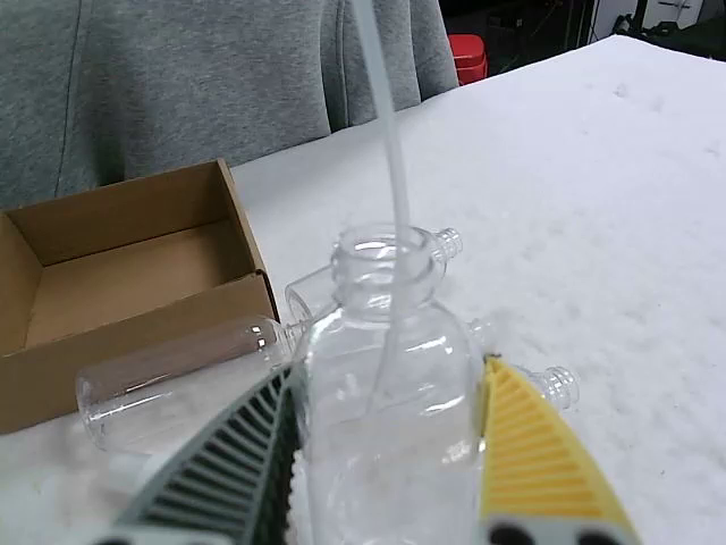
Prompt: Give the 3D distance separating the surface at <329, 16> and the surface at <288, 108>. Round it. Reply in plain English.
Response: Measured in 3D, the distance from the surface at <329, 16> to the surface at <288, 108> is 0.09 meters.

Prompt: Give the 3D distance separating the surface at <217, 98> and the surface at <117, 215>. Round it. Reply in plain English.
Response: Measured in 3D, the distance from the surface at <217, 98> to the surface at <117, 215> is 0.13 meters.

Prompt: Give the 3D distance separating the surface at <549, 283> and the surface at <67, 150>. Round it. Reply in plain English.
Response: Measured in 3D, the distance from the surface at <549, 283> to the surface at <67, 150> is 0.39 meters.

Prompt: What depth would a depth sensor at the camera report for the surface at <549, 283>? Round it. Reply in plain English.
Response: The surface at <549, 283> sits 0.32 meters from the camera.

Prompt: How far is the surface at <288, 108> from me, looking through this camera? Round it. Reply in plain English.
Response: The surface at <288, 108> sits 0.49 meters from the camera.

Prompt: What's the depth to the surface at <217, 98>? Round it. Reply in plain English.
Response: The estimated depth of the surface at <217, 98> from the camera is 0.45 meters.

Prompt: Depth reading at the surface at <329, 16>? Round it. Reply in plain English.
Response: The depth of the surface at <329, 16> is 0.46 meters.

